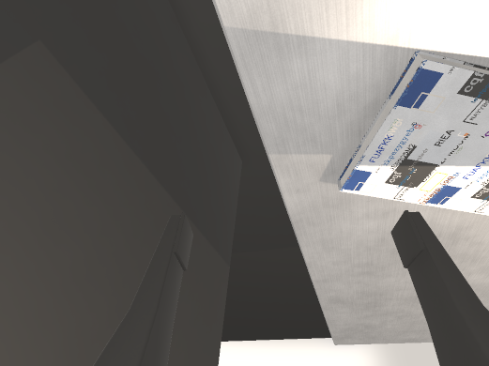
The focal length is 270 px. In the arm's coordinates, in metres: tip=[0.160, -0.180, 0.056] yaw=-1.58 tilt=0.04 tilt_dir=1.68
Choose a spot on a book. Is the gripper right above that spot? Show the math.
Book: pixel (446, 140)
Where the gripper would land: (287, 102)
Error right in the picture ~ 0.116 m
Error up in the picture ~ -0.022 m
Picture right, in the arm's axes = (cos(yaw), sin(yaw)) = (cos(-1.58), sin(-1.58)) = (-0.009, -1.000)
Picture up, in the arm's axes = (-sin(yaw), cos(yaw)) = (1.000, -0.009)
Move = error right * picture right + error up * picture up = 0.116 * (-0.009, -1.000) + (-0.022) * (1.000, -0.009) = (-0.023, -0.116) m
Goal = tip + move = (0.160, -0.180) + (-0.023, -0.116) = (0.137, -0.296) m
Distance to move = sqrt((-0.023)**2 + (-0.116)**2) = 0.118 m
Lined up (within 0.02 m)? 0.118 >= 0.02, so no
